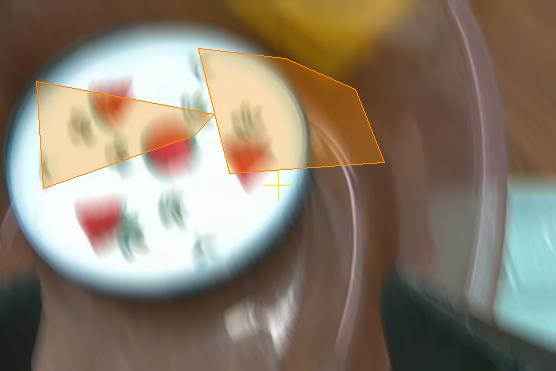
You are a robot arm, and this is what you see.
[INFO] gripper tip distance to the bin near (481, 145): 17.3cm.
